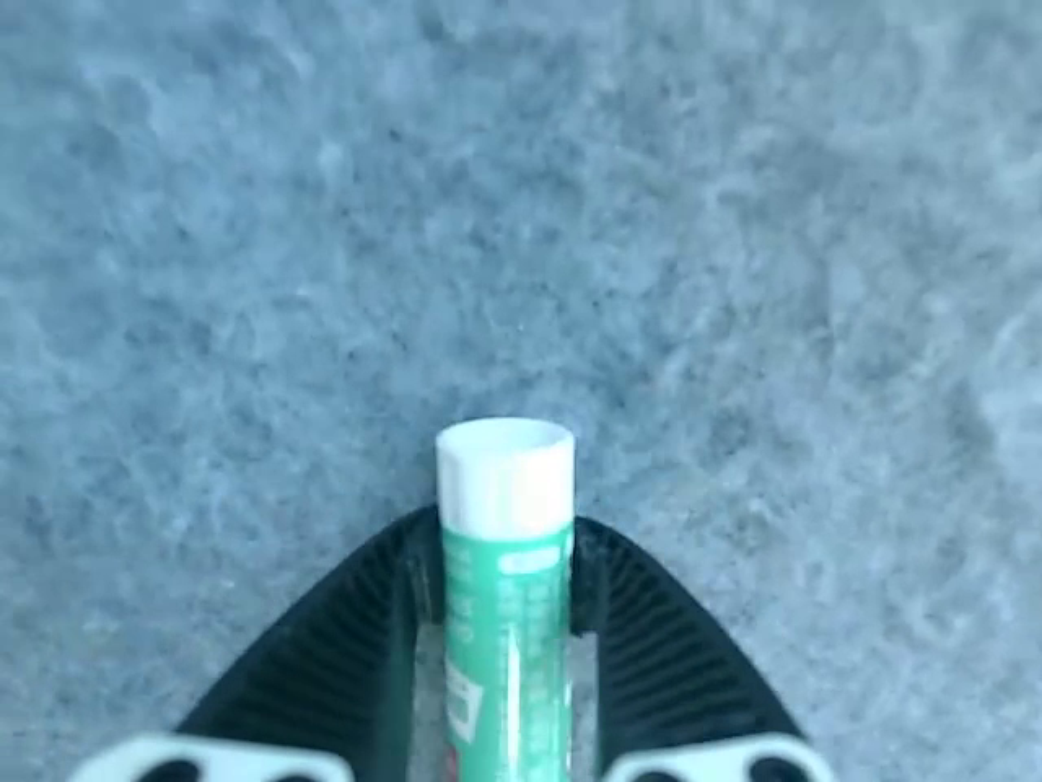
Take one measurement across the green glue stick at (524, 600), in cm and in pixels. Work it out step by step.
True size ~ 1.8 cm
Edge pixels: (446, 600), (569, 600)
Apparent size = 569 - 446 = 123 px
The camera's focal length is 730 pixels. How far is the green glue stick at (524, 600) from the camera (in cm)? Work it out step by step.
Depth = focal length * true size / apparent size = 730 * 1.8 / 123 = 10.7 cm
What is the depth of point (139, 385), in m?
0.118
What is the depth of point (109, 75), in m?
0.108
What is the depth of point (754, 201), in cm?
11.3
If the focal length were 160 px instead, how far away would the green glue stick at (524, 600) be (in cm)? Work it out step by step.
Depth = focal length * true size / apparent size = 160 * 1.8 / 123 = 2.3 cm
